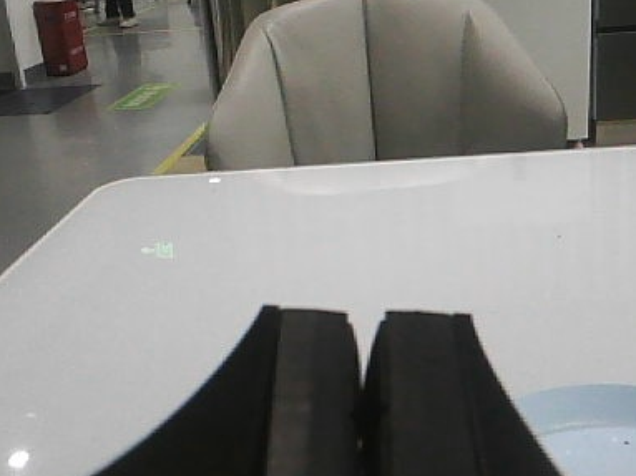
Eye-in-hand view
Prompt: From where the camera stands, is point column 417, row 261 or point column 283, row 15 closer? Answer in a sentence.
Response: Point column 417, row 261 sits closer.

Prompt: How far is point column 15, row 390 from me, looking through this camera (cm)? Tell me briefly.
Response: 53.4 cm, roughly.

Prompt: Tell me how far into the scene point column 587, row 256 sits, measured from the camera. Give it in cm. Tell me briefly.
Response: About 62.9 cm.

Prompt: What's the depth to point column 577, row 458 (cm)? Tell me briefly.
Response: Around 40.8 cm.

